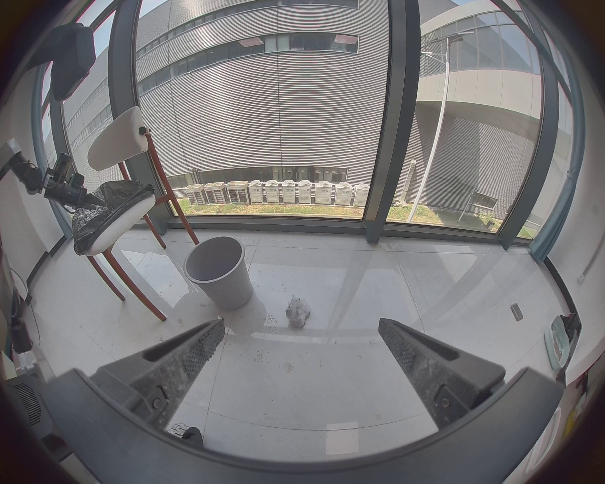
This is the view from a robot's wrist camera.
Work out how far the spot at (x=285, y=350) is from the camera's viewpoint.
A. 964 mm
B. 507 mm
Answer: B
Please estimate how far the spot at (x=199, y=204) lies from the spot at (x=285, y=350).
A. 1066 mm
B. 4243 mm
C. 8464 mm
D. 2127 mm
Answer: A
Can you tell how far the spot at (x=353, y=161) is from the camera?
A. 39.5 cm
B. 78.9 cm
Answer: B
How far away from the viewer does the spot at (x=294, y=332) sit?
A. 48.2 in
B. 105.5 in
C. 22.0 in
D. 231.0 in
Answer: C
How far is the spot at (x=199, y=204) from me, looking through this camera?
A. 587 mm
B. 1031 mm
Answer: B
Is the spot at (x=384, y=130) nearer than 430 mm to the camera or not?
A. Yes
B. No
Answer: B
